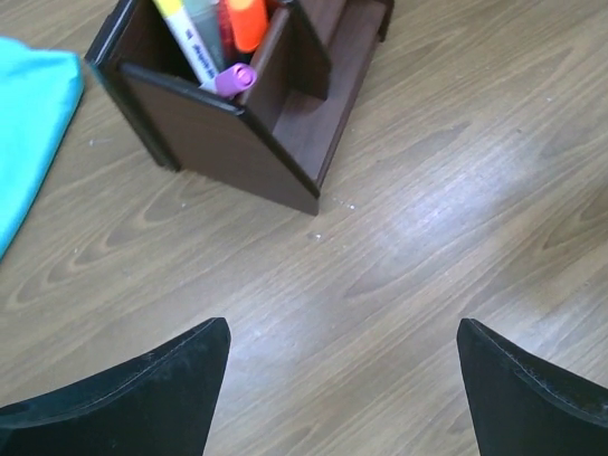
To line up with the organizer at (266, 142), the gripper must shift left.
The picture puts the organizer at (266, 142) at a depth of 25.8 centimeters.
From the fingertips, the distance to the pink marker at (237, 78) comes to 14.7 centimeters.
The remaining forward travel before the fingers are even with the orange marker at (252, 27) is 18.0 centimeters.
